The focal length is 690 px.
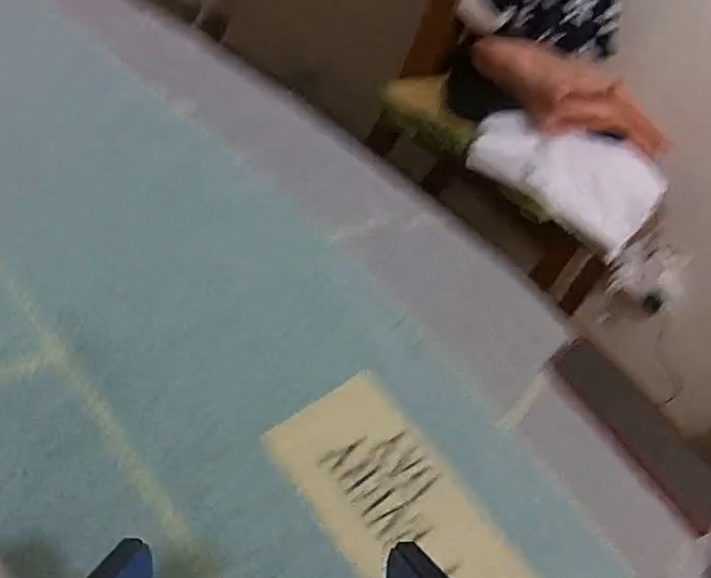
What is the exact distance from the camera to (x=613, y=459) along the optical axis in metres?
0.39

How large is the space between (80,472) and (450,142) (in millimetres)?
763

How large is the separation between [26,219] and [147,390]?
11.7 centimetres

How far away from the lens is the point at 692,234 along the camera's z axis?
1186 mm

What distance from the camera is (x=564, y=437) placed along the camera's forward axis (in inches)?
14.87

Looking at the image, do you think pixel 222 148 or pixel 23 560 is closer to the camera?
pixel 23 560

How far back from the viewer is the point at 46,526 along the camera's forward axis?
202 mm

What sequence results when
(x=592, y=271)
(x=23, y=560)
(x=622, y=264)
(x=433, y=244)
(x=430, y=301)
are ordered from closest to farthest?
1. (x=23, y=560)
2. (x=430, y=301)
3. (x=433, y=244)
4. (x=592, y=271)
5. (x=622, y=264)

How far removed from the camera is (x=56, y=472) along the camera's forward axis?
0.22 metres

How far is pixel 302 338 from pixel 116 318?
0.09 meters

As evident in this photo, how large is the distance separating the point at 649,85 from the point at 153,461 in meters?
1.18

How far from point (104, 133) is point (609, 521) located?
1.205 ft

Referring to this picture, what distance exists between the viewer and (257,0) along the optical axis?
5.435ft

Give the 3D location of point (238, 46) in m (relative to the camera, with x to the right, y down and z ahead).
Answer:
(-0.295, -0.654, 1.751)

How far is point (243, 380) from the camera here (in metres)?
0.29

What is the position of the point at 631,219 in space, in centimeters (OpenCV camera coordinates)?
(38.3, -10.5, 90.4)

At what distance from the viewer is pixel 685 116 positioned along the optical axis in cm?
112.2

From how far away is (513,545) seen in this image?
291 millimetres

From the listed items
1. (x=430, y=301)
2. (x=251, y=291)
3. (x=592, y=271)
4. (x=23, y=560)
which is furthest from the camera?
(x=592, y=271)

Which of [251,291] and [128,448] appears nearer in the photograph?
[128,448]

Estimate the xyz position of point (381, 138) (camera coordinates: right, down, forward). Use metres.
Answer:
(0.044, -0.242, 1.091)

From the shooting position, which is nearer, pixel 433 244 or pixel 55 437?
pixel 55 437

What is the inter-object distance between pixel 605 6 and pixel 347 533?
1.03 metres
